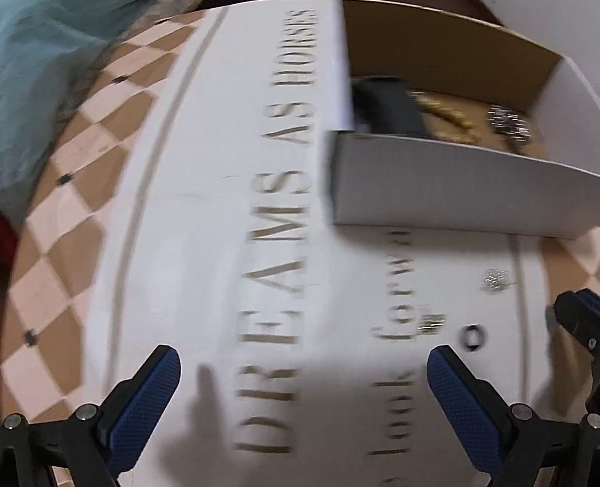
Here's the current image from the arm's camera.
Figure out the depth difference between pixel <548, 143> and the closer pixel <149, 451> 5.3 cm
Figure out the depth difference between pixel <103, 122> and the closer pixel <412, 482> 9.7 cm
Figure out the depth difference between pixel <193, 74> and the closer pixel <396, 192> 9.2 cm
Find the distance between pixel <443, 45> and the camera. 15.4 cm
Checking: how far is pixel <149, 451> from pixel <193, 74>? 26.7 cm
